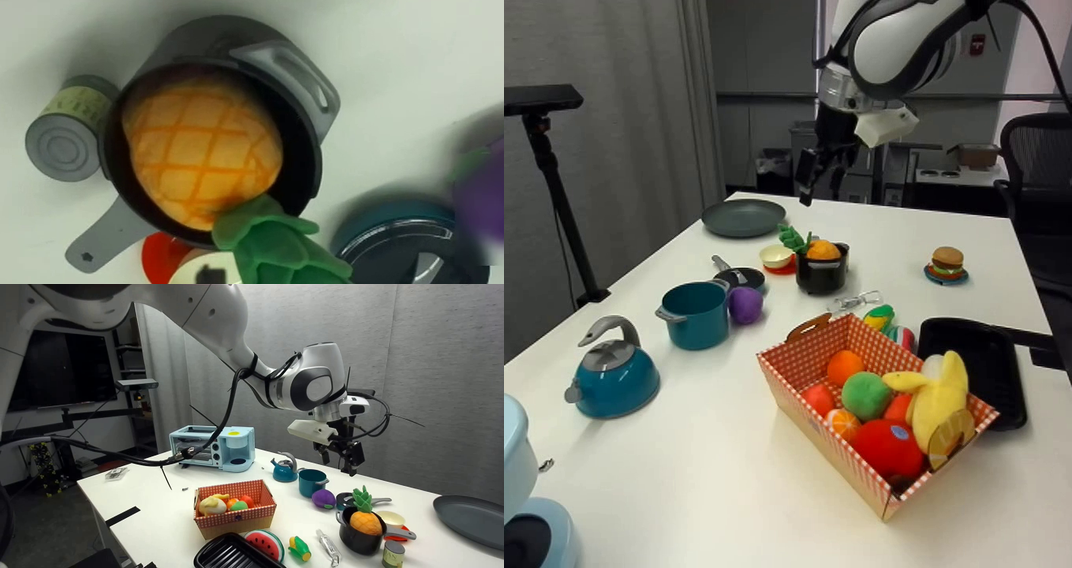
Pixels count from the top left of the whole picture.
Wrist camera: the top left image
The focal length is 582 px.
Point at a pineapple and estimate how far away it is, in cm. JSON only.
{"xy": [203, 152], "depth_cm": 28.4}
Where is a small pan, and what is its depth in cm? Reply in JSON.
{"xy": [409, 277], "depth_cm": 40.2}
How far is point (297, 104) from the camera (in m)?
0.28
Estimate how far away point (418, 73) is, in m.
0.36
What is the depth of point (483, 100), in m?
0.37
